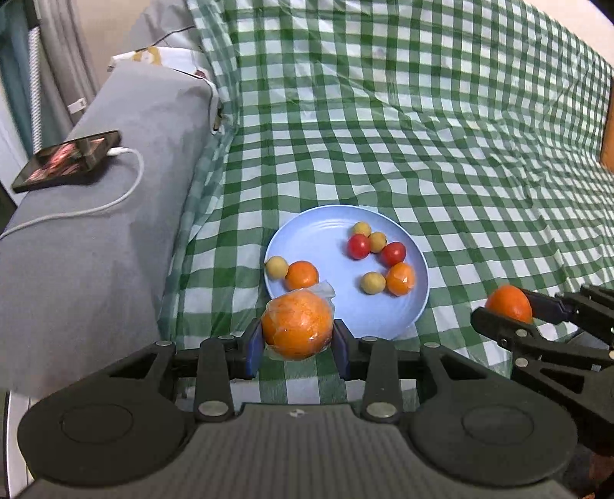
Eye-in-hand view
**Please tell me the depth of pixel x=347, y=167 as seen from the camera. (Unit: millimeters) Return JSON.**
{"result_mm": 472}

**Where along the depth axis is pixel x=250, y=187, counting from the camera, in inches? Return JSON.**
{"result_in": 17.0}

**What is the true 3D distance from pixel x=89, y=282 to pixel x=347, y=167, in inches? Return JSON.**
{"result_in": 16.5}

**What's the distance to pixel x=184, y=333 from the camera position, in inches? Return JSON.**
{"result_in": 11.3}

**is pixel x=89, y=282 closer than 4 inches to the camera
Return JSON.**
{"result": false}

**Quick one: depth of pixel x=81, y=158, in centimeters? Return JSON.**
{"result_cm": 22.0}

